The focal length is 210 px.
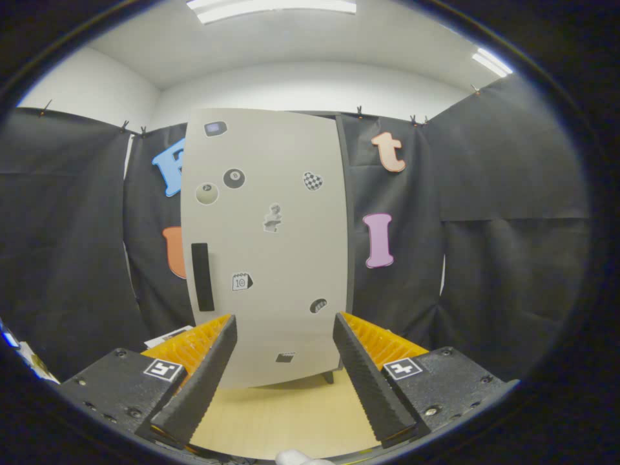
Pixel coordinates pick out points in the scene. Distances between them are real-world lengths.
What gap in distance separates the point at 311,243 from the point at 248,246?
139 mm

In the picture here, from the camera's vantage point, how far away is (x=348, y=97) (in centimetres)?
110.0

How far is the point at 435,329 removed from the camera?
101.7cm

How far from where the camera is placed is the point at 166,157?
3.039 ft

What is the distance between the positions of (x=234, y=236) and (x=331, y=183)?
263mm

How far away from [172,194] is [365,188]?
3.405 feet

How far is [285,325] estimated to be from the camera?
431 mm

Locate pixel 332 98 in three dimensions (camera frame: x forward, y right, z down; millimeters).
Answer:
(1092, 194, -1010)

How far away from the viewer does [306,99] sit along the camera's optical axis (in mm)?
1080

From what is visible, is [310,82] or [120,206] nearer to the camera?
[120,206]

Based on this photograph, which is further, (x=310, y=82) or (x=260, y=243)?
(x=310, y=82)

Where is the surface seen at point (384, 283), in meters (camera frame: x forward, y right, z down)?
(1.062, 0.417, 0.313)

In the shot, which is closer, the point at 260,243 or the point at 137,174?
the point at 260,243

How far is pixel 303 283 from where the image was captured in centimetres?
45.3

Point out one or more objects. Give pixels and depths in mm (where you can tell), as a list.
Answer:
- tall pale shoe cabinet [264,245]: 412 mm
- black vertical handle [202,276]
- wooden floor [280,413]

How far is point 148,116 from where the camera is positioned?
0.985 metres

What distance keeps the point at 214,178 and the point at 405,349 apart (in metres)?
0.411

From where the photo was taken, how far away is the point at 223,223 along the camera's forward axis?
1.218ft
